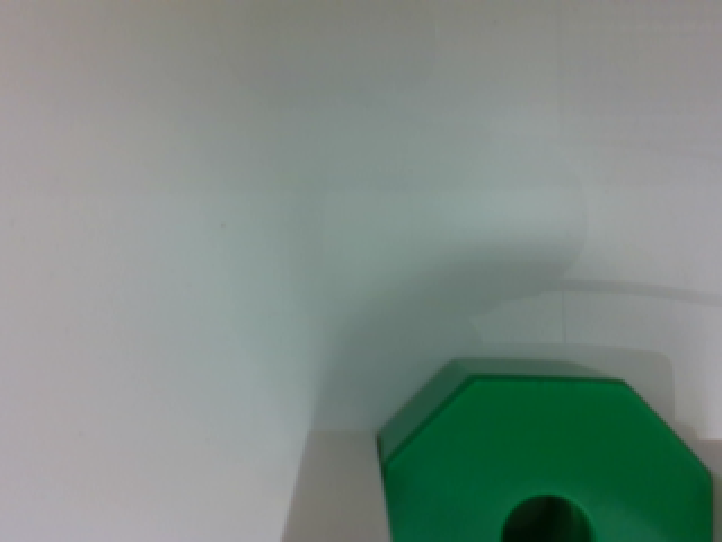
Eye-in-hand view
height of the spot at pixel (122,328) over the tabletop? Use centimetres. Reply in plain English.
Its height is 0.0 cm.
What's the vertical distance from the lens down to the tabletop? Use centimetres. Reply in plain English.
The camera is at 14.8 cm.
